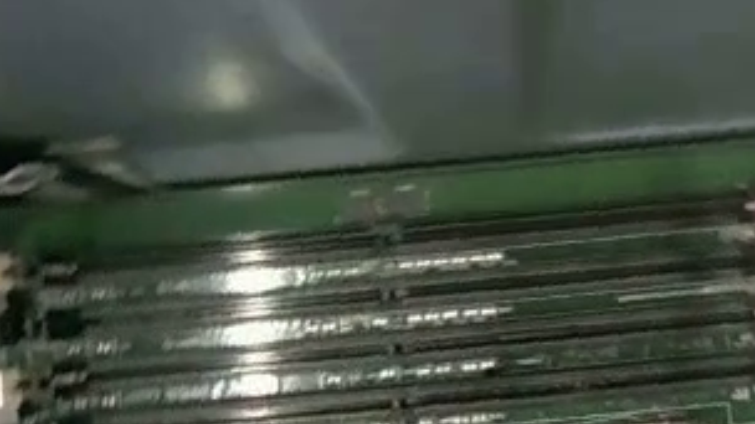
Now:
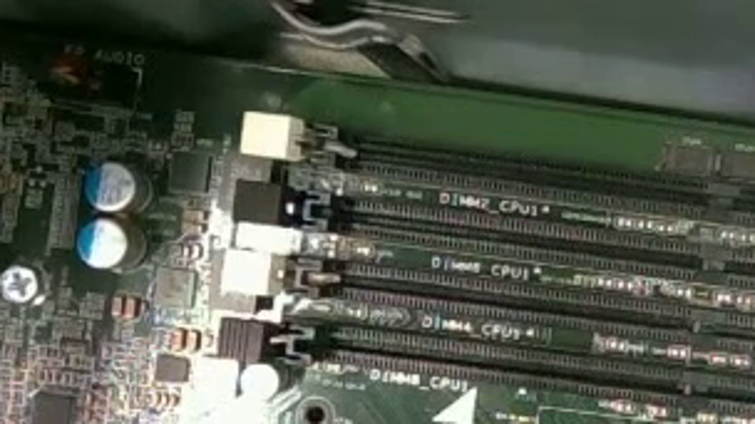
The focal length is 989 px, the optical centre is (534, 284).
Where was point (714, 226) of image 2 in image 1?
[393, 260]
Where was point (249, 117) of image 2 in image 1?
out of view
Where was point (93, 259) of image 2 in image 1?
out of view
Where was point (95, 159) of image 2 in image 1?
out of view
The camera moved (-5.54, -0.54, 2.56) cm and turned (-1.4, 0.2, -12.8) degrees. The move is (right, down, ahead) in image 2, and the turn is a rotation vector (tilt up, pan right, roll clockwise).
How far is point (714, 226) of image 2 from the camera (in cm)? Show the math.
Match in image 1: (393, 260)
Lens distortion: small
Without the rotation = (393, 260) rotated by (1.4, -0.2, 12.8) degrees = (401, 205)
Parallax in x = 401 - 714 = -313 px
Pixels from centre = 401 - 534 = -133 px
Depth = (focal length * move right - pixels from centre * move ahead) / parallax = (989 * (-5.54) - (-133) * 2.56) / (-313) = (-5479.06 - (-340.48)) / (-313) = -5138.58 / (-313) = 16.4 cm
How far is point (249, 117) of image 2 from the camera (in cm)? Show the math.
Match in image 1: out of view, so can't triangulate
Estimated depth ~ 14.5 cm
